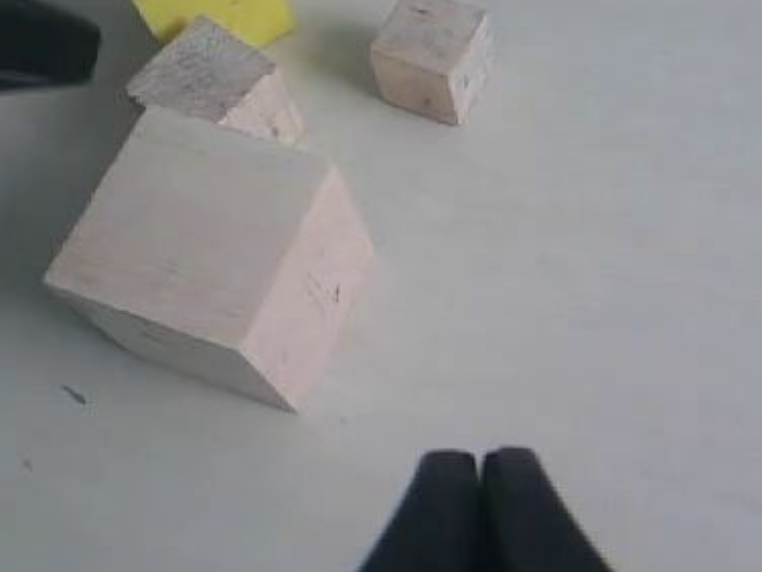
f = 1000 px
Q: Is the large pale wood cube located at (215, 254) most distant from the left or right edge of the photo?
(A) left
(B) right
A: B
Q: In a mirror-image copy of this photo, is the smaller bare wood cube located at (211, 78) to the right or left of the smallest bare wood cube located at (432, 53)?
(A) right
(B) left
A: A
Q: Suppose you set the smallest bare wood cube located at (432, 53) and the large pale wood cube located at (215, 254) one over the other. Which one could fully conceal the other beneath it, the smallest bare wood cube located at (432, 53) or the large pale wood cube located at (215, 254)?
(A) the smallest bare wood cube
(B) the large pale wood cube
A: B
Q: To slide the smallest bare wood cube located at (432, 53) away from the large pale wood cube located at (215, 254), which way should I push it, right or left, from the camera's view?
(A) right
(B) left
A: A
